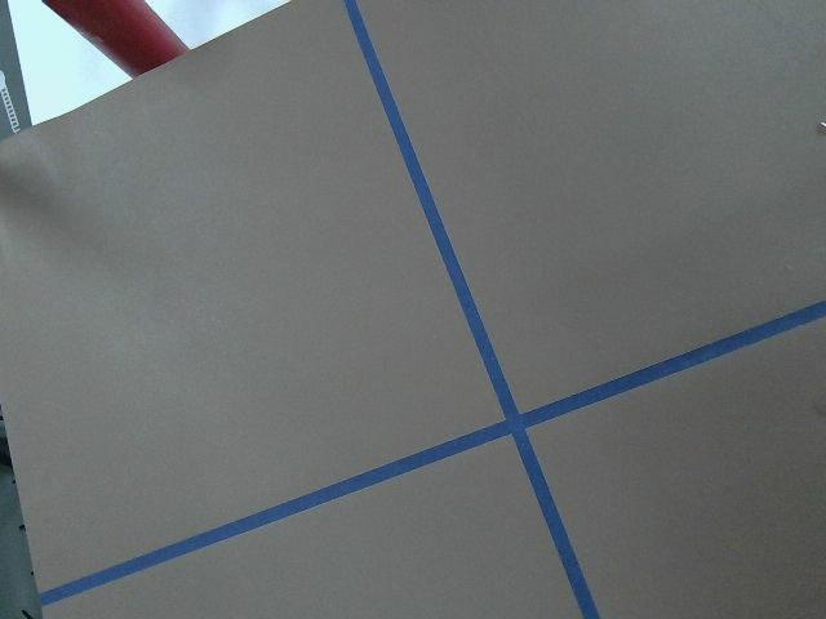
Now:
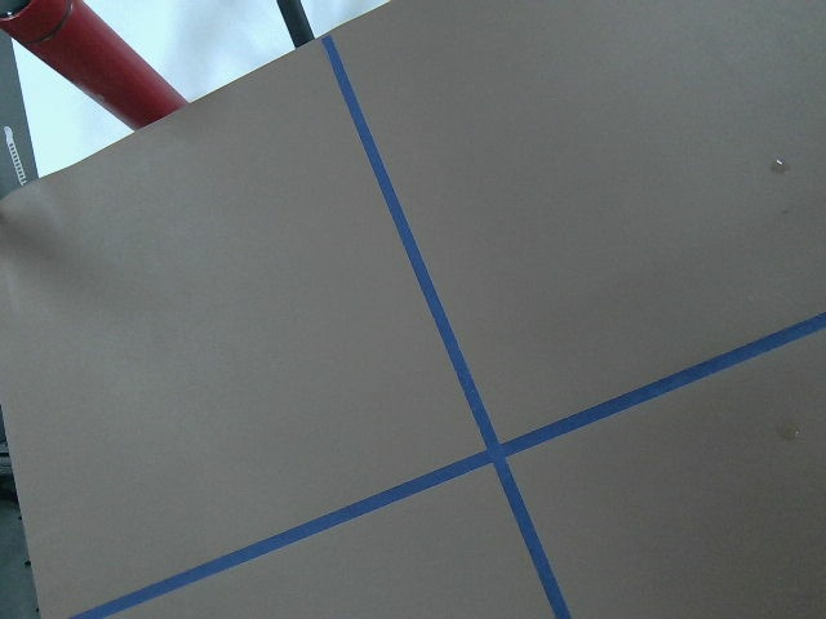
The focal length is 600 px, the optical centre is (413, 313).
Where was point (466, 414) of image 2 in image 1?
[485, 383]
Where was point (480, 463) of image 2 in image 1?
[499, 434]
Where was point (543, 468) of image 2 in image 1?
[565, 441]
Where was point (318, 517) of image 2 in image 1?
[326, 487]
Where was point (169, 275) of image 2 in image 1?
[171, 231]
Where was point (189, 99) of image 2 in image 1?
[190, 46]
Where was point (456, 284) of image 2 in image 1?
[476, 246]
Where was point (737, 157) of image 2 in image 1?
[781, 117]
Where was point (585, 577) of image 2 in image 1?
[606, 553]
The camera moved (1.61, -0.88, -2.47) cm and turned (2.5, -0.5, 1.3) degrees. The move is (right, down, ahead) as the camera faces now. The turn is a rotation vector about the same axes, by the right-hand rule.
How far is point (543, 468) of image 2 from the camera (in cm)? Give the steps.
In image 1: (565, 441)
Lens distortion: small
With the camera's turn undone = (565, 441) rotated by (-2.5, 0.5, -1.3) degrees = (575, 465)
Disparity in x = 575 - 543 = 32 px
Pixels from centre = 575 - 413 = 162 px
Depth = (focal length * move right - pixels from centre * move ahead) / disparity = (600 * 1.61 - 162 * (-2.47)) / 32 = (966 - (-400.14)) / 32 = 1366.14 / 32 = 42.7 cm
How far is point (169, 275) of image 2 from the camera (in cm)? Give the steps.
In image 1: (171, 231)
Lens distortion: small
With the camera's turn undone = (171, 231) rotated by (-2.5, 0.5, -1.3) degrees = (177, 263)
Disparity in y = 263 - 275 = -12 px
Pixels from centre = 263 - 313 = -50 px
Depth = (focal length * move down - pixels from centre * move ahead) / disparity = (600 * (-0.88) - (-50) * (-2.47)) / (-12) = (-528 - 123.5) / (-12) = -651.5 / (-12) = 54.3 cm
